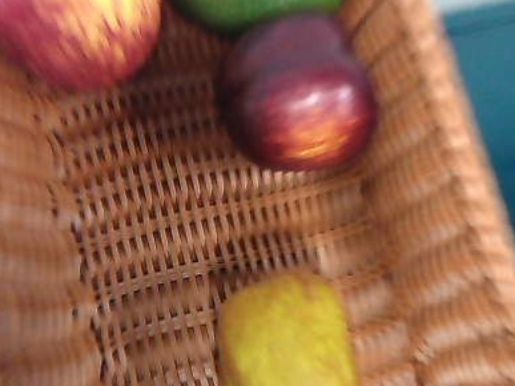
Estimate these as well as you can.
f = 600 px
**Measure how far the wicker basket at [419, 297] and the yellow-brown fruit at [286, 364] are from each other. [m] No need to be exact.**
0.08

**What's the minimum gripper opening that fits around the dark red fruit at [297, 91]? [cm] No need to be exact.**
6

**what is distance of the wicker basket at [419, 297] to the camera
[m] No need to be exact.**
0.26

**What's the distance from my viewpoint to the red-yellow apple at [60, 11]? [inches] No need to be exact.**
8

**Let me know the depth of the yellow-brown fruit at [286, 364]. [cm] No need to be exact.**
21

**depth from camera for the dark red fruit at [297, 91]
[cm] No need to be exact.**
23

